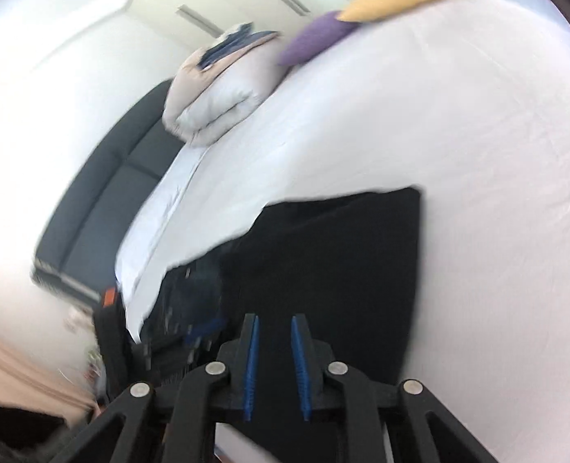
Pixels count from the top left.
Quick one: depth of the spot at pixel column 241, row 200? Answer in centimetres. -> Along the camera's viewing axis, the spot at pixel column 241, row 200 is 54.7 centimetres out.
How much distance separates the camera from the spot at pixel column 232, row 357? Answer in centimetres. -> The range from the camera to the spot at pixel column 232, row 357 is 8.3 centimetres.
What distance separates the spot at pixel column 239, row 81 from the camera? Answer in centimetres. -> The spot at pixel column 239, row 81 sits 98.1 centimetres from the camera.
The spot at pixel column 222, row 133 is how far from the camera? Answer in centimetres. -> Looking through the camera, the spot at pixel column 222, row 133 is about 129.9 centimetres away.
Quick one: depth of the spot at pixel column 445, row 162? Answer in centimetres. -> The spot at pixel column 445, row 162 is at a depth of 20.6 centimetres.
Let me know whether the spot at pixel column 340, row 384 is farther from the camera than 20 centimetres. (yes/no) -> no
